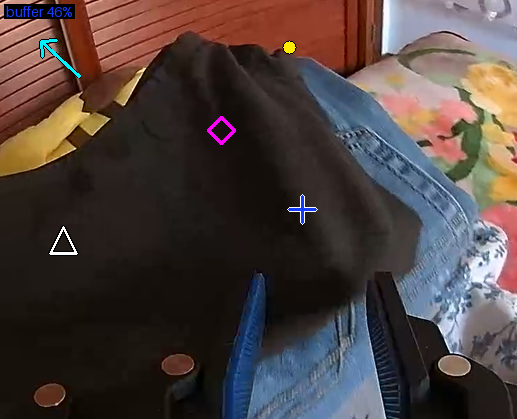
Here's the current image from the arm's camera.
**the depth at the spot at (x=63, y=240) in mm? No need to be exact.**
Roughly 138 mm

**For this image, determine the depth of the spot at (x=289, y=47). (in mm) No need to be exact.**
Roughly 978 mm

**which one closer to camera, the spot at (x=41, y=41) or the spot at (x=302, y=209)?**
The spot at (x=302, y=209)

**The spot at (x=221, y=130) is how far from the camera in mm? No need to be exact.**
Roughly 152 mm

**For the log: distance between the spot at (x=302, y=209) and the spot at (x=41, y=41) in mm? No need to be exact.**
Roughly 683 mm

